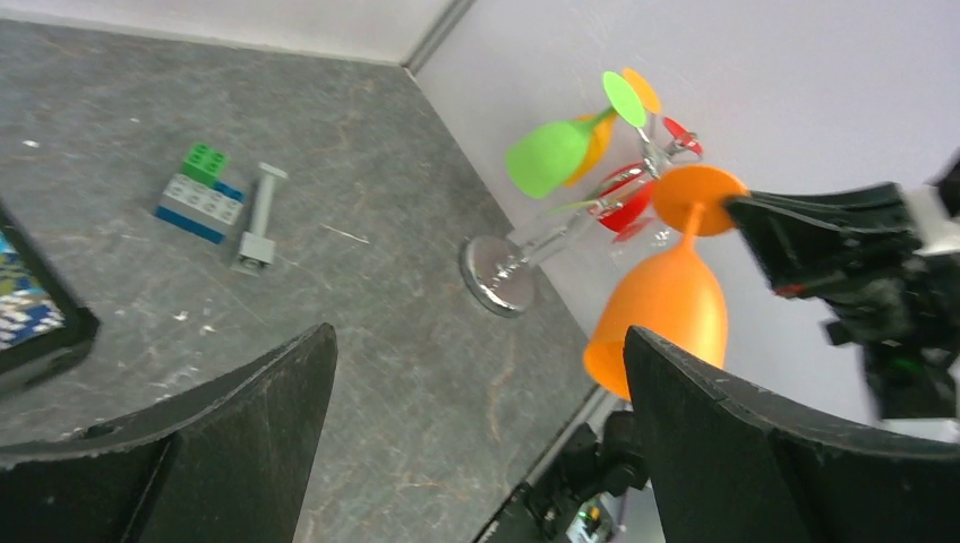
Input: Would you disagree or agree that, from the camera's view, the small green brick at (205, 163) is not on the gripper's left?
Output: Disagree.
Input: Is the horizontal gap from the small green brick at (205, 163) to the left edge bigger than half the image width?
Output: No.
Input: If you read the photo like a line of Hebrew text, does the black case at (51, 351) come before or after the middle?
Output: After.
